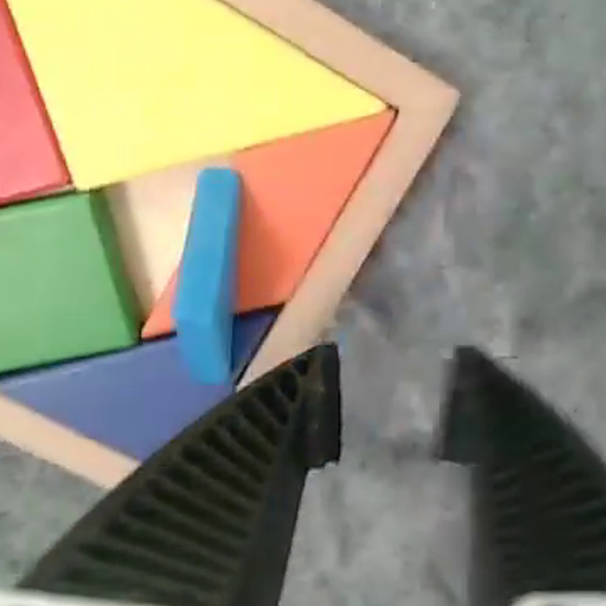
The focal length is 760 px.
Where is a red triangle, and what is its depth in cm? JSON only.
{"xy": [297, 179], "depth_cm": 16.4}
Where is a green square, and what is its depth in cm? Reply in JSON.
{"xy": [36, 268], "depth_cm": 16.5}
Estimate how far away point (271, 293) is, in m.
0.170
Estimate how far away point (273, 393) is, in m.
0.116
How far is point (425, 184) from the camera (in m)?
0.175
